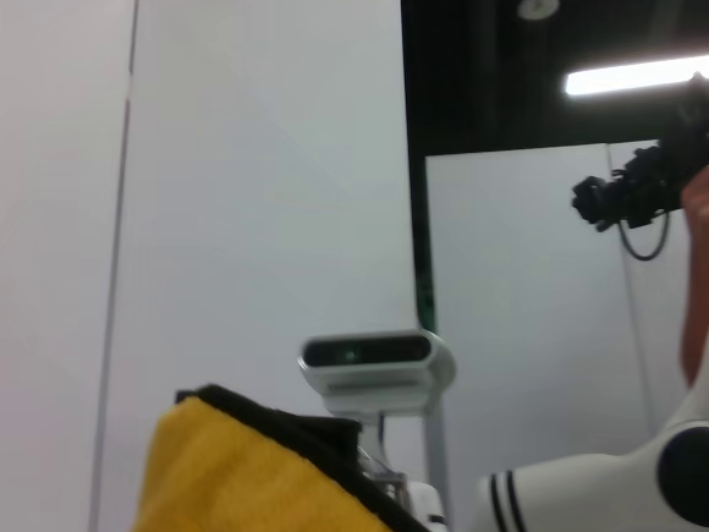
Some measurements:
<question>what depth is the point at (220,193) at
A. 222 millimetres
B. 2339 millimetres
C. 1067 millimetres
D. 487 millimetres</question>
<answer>C. 1067 millimetres</answer>
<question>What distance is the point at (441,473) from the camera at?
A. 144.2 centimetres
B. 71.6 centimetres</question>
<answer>A. 144.2 centimetres</answer>
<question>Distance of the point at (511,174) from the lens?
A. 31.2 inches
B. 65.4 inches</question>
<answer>B. 65.4 inches</answer>
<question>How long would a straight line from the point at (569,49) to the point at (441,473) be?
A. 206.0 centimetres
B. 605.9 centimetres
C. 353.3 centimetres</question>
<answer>C. 353.3 centimetres</answer>
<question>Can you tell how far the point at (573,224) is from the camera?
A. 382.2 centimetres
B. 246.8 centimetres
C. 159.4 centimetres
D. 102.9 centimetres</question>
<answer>C. 159.4 centimetres</answer>
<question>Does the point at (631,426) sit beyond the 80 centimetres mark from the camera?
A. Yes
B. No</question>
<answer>A. Yes</answer>
